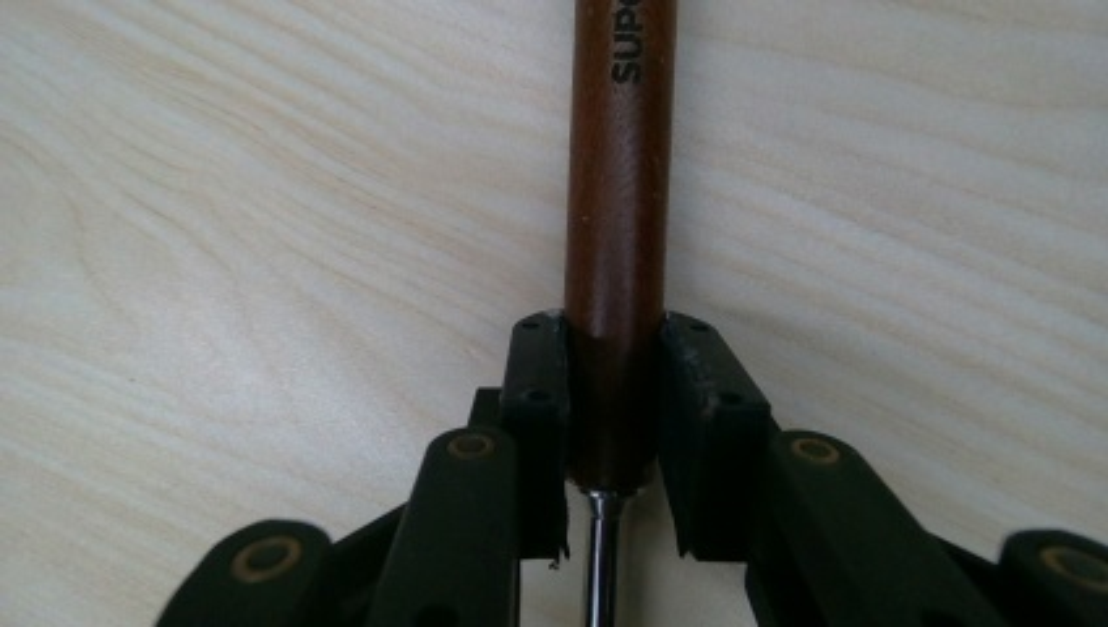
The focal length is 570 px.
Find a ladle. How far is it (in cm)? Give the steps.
Location: (620, 236)
Endpoints: (565, 310), (662, 314)
Span in the image = √((662 − 565)² + (314 − 310)²) = 97 px
Physical span ≈ 1.5 cm
Depth = focal length × physical span / span in the image = 570 × 1.5 / 97 = 8.8 cm
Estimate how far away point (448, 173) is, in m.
0.115
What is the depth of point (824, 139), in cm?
10.8
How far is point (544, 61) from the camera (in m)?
0.113
